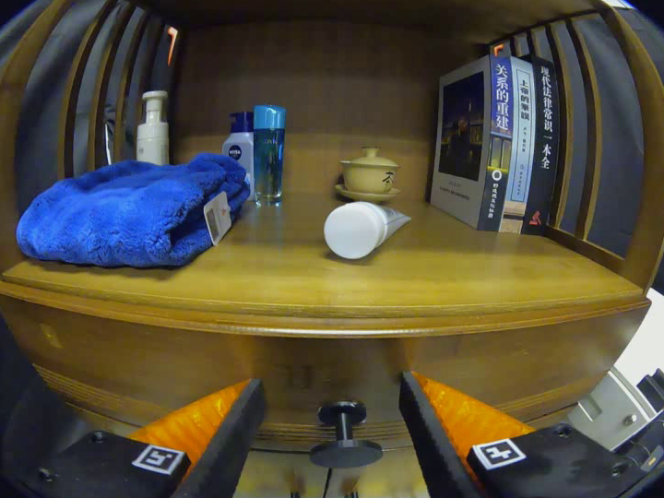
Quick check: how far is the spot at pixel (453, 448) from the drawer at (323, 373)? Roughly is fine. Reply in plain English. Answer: 8 cm
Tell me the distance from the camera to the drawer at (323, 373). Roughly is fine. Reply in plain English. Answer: That's 13 cm.
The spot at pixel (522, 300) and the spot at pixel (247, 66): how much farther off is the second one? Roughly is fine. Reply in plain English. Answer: The gap is 23 cm.
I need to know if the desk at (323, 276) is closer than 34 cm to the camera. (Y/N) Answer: Y
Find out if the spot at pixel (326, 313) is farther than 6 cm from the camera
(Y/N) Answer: Y
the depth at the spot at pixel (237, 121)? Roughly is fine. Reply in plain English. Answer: Somewhere near 36 cm.
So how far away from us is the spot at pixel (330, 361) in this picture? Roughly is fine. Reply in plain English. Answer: 13 cm.
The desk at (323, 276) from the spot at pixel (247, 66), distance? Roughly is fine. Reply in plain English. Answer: Estimated: 43 cm.
